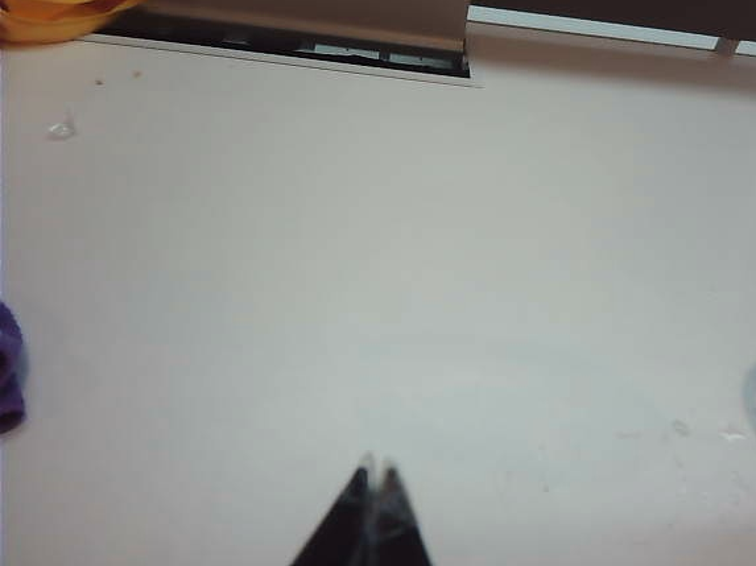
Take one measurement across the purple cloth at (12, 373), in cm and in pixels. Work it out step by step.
Real size ≈ 5.5 cm
Edges: (12, 314), (12, 428)
Apparent size = 428 − 314 = 114 px
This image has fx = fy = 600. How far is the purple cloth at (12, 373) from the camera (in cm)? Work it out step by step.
Distance = focal length × real size / apparent size = 600 × 5.5 / 114 = 28.9 cm
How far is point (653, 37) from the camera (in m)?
0.716
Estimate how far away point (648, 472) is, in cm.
29.7
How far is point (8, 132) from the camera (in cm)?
42.6
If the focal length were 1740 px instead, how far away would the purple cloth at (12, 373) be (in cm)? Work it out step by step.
Distance = focal length × real size / apparent size = 1740 × 5.5 / 114 = 83.9 cm
